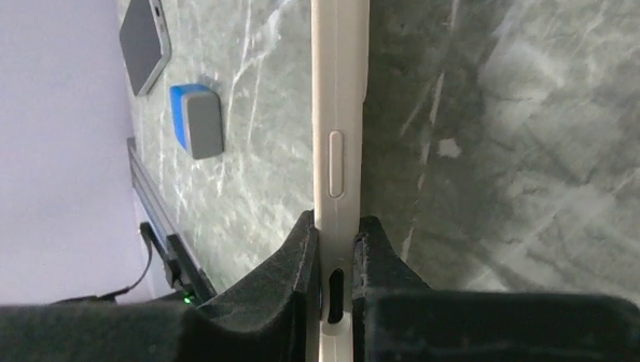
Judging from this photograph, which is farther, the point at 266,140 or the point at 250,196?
the point at 250,196

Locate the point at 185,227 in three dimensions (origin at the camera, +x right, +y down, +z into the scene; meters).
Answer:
(-0.133, 0.047, 0.487)

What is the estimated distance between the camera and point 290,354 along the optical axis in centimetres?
7.8

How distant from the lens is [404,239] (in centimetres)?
17.2

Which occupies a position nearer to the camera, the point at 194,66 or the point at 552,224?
the point at 552,224

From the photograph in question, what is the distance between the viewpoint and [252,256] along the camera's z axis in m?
0.327

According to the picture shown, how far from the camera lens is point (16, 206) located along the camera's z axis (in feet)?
2.042

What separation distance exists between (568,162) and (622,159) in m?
0.013

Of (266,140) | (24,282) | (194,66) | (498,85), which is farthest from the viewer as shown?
(24,282)

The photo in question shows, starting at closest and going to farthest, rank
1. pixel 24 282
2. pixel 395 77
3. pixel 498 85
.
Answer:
pixel 498 85 < pixel 395 77 < pixel 24 282

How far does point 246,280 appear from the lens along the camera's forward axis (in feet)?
0.307

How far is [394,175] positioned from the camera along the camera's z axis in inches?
6.63

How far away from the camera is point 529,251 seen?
124 mm

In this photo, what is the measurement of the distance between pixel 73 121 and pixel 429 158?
1.881 feet

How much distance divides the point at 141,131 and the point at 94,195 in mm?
154

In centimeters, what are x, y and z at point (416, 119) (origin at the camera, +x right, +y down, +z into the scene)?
(3.2, -2.0, 15.2)

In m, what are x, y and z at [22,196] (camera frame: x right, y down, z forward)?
(-0.370, 0.019, 0.620)

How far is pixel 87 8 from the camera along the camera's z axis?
553 mm

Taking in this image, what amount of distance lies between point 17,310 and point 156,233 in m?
0.584

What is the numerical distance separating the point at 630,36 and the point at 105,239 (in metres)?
0.729

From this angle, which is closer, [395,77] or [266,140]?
[395,77]

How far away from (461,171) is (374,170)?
0.149ft

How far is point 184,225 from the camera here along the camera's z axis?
1.592 ft
